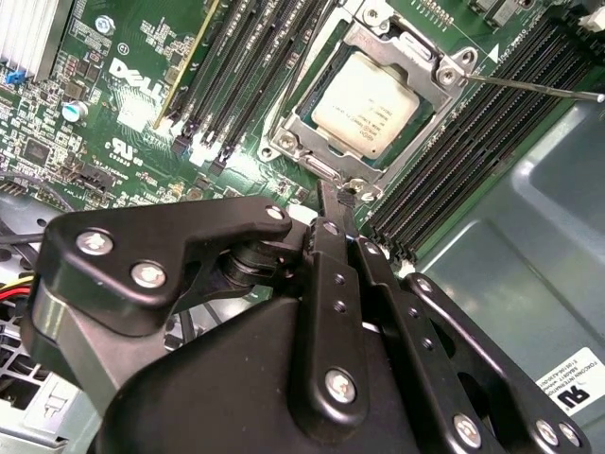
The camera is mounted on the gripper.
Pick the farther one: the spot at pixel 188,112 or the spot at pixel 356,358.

the spot at pixel 188,112

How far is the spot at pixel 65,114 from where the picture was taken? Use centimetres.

17.9 centimeters

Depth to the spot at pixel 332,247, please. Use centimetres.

11.5 centimeters

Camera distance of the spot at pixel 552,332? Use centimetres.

14.8 centimeters

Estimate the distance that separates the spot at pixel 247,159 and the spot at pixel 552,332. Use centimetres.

16.1 centimeters

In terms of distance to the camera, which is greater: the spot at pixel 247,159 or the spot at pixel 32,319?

the spot at pixel 247,159

